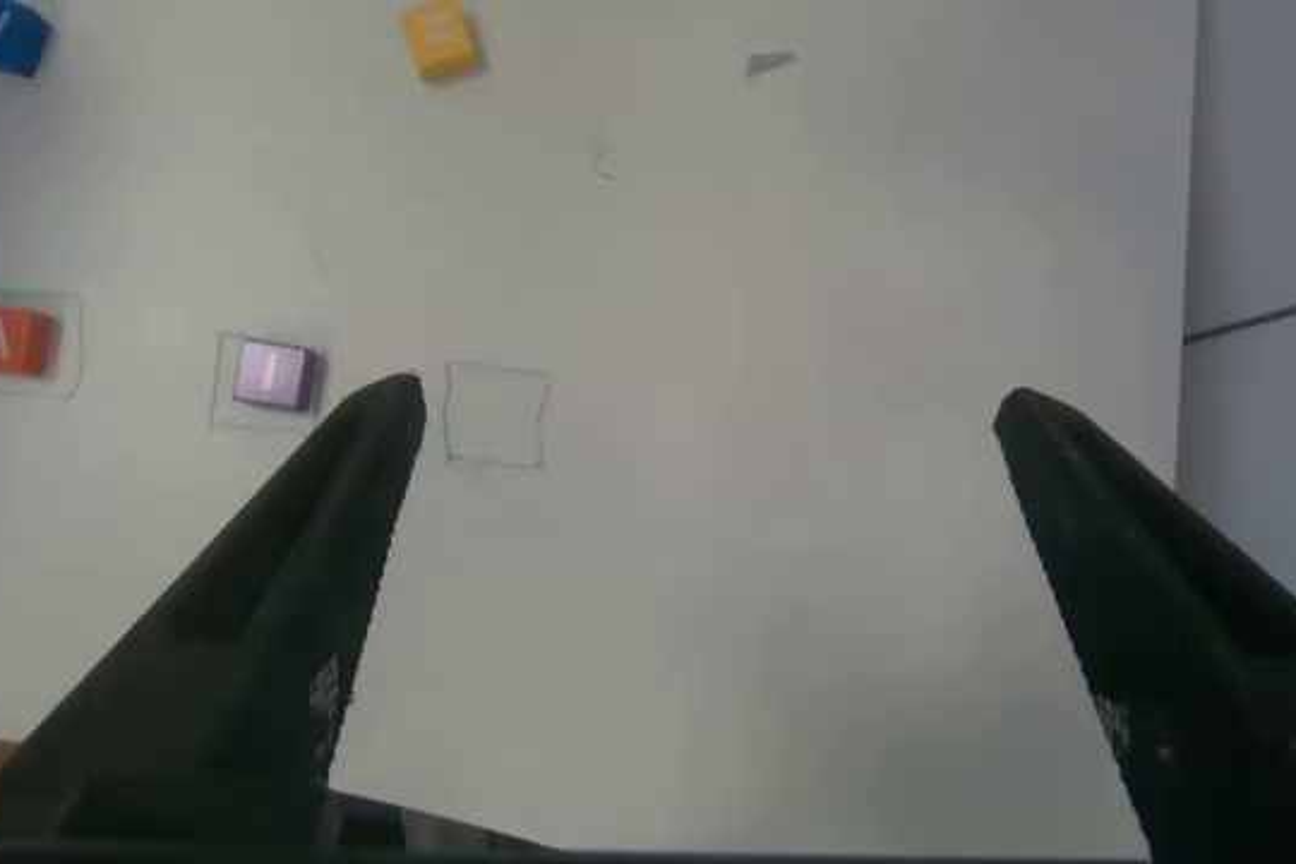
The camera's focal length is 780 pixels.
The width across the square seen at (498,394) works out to 4.7 cm.
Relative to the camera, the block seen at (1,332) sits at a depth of 35.2 cm.
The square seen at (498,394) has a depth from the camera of 38.5 cm.
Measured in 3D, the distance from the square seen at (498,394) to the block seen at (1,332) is 22.5 cm.
